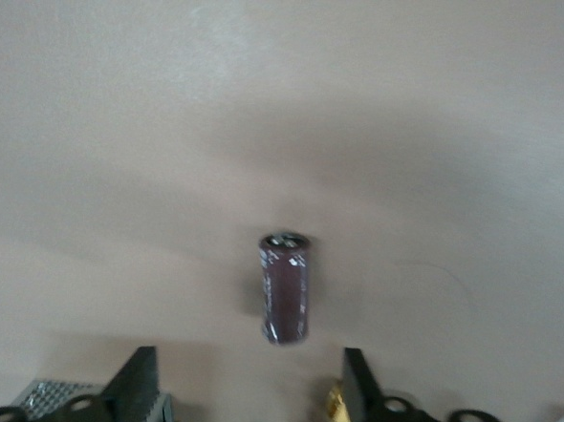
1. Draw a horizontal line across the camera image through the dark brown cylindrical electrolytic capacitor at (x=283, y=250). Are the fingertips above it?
no
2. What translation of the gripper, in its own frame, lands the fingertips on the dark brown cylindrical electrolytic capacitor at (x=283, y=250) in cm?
right: 1.6 centimeters, up: 4.9 centimeters and forward: 4.7 centimeters
